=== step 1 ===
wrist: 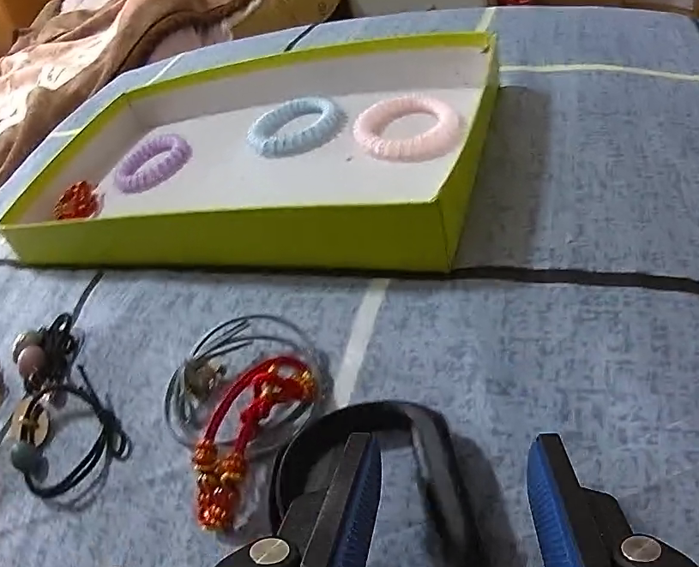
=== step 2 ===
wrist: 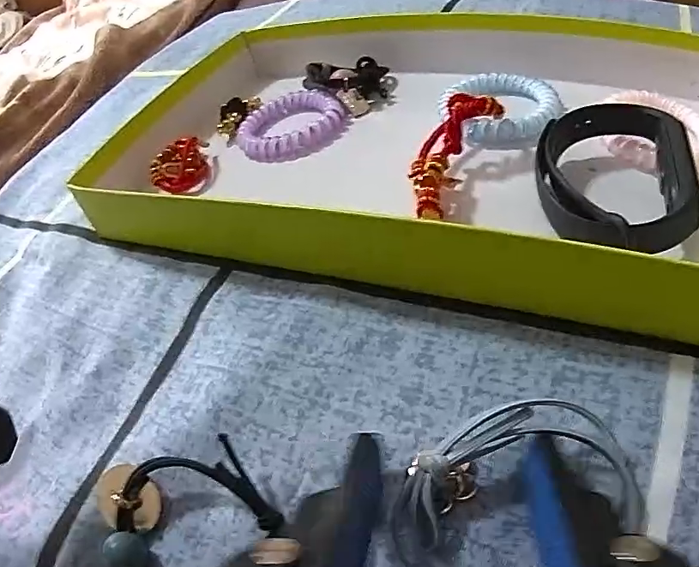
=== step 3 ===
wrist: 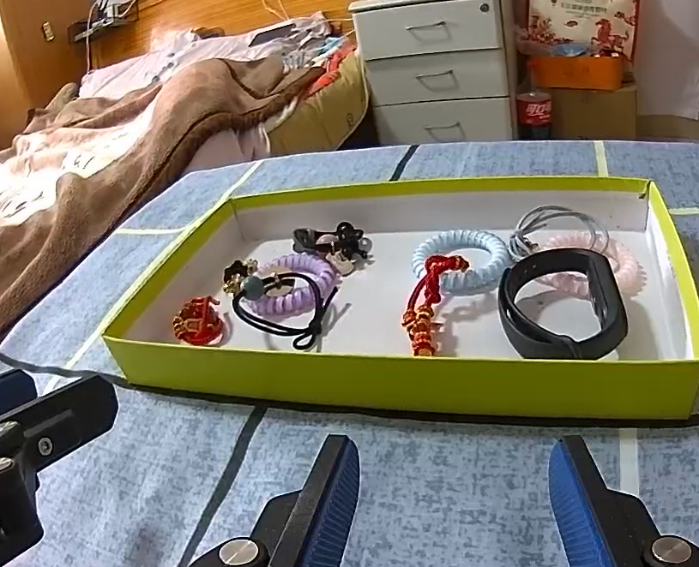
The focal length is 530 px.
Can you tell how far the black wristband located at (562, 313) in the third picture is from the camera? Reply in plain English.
It's roughly 23.3 cm from the lens.
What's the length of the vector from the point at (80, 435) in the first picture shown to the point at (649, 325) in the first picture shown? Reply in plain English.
Approximately 21.3 cm.
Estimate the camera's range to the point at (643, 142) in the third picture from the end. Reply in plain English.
20.9 cm, roughly.
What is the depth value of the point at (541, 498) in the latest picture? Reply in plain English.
Roughly 16.2 cm.
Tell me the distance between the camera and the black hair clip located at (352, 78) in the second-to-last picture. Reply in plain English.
Looks like 24.2 cm.
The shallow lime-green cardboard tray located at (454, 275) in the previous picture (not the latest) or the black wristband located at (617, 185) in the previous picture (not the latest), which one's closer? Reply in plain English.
The shallow lime-green cardboard tray sits closer.
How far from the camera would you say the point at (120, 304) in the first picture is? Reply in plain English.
I'd estimate 22.9 cm.
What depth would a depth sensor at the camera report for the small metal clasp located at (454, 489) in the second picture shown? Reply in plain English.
11.6 cm, roughly.
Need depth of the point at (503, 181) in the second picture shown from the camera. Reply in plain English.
About 18.4 cm.
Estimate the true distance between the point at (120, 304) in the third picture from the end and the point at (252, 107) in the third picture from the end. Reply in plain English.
Around 16.9 cm.
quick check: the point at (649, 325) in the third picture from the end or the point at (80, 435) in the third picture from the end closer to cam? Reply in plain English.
Should be the point at (649, 325) in the third picture from the end.
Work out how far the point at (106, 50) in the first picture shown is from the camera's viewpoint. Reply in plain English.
Roughly 89.1 cm.
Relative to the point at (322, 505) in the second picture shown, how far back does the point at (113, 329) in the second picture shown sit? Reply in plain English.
Estimated 10.3 cm.
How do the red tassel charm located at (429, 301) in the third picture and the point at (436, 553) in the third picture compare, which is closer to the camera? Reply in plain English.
Pretty sure it's the point at (436, 553) in the third picture.
